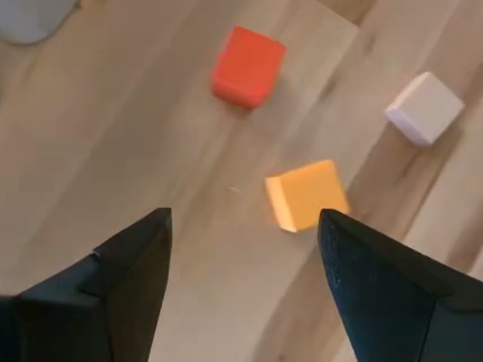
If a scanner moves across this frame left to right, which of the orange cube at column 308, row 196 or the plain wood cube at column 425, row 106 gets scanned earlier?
the orange cube

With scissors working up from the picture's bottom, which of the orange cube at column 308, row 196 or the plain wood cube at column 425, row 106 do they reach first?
the orange cube

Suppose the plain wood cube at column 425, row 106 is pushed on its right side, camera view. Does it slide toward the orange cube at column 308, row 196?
yes

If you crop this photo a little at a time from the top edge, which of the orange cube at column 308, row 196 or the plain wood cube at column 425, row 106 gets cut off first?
the plain wood cube

